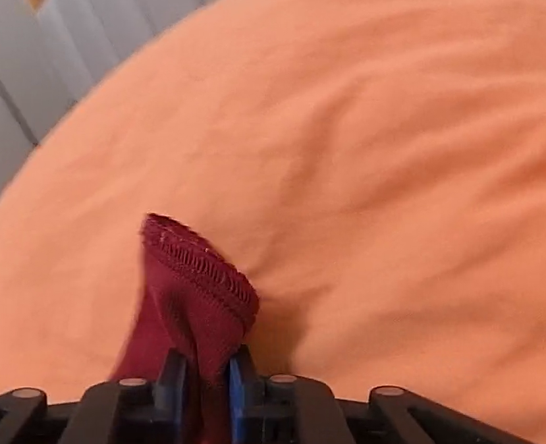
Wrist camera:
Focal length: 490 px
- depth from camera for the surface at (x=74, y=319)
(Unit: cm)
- I'd estimate 18 centimeters.
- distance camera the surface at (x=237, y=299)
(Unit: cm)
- Roughly 11 centimeters from the viewpoint.
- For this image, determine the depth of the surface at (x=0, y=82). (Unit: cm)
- 149 centimeters.
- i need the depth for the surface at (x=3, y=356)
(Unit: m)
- The camera is 0.19 meters from the surface at (x=3, y=356).
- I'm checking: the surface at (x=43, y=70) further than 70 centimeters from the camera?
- yes
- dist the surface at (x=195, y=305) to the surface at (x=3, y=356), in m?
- It comes to 0.14 meters.
